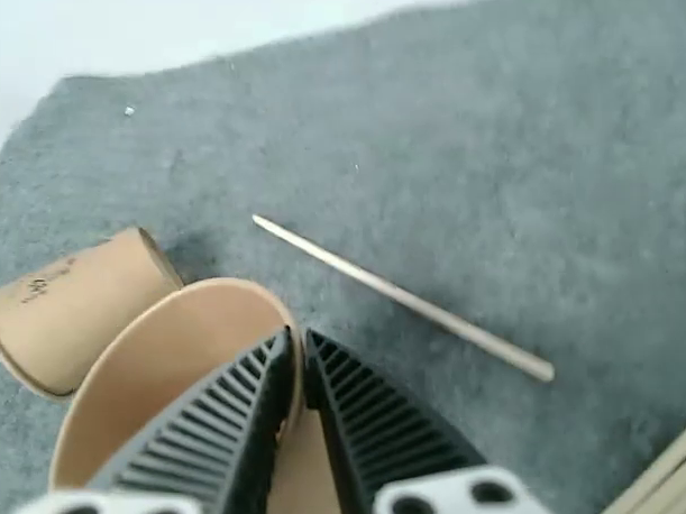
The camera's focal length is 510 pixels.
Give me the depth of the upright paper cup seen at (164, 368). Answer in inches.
Roughly 6.7 in.
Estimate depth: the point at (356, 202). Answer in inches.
Maybe 11.9 in.
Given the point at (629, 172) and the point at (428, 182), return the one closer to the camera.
The point at (629, 172).
